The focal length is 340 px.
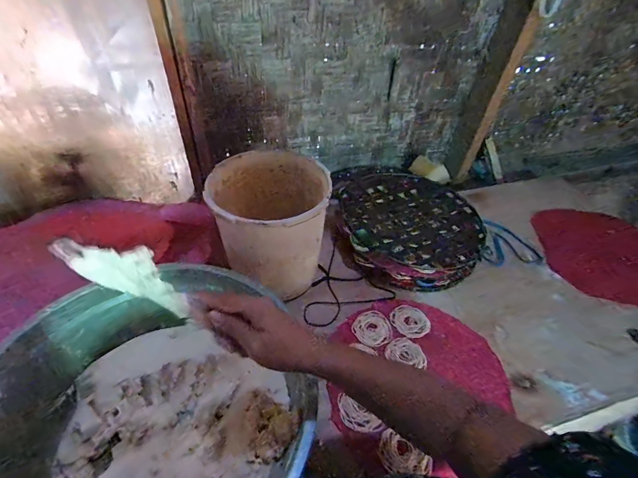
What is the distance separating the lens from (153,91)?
78.6 centimetres

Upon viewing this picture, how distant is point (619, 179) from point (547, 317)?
1.545 feet

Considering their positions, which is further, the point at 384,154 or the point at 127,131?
the point at 384,154

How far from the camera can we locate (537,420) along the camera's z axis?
597 mm

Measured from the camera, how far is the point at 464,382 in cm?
63.8

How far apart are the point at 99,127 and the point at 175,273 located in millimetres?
502

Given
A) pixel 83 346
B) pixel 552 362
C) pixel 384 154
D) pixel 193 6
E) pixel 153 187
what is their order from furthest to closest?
pixel 384 154
pixel 153 187
pixel 193 6
pixel 552 362
pixel 83 346

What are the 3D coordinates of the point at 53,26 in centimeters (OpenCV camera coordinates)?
(-52.0, -41.7, 66.7)

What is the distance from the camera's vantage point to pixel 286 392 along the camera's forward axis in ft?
1.706

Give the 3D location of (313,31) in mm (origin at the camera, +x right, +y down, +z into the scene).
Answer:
(-15, -517, 845)

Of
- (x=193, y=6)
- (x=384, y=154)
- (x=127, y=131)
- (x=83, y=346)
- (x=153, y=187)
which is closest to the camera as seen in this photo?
(x=83, y=346)

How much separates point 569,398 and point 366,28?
3.046 ft

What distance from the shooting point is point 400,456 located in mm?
536

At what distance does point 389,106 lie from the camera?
1.058m

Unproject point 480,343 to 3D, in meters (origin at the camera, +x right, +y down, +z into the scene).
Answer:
(0.327, 0.212, 0.690)

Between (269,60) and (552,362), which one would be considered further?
(269,60)

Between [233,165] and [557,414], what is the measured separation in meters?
0.756

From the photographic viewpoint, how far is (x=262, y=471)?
43.9 cm

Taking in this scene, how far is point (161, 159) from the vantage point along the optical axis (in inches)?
35.62

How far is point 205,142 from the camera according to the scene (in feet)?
2.925

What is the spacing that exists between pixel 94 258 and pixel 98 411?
1.254ft

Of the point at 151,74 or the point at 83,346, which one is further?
the point at 151,74

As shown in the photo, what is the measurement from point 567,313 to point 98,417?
2.995 feet
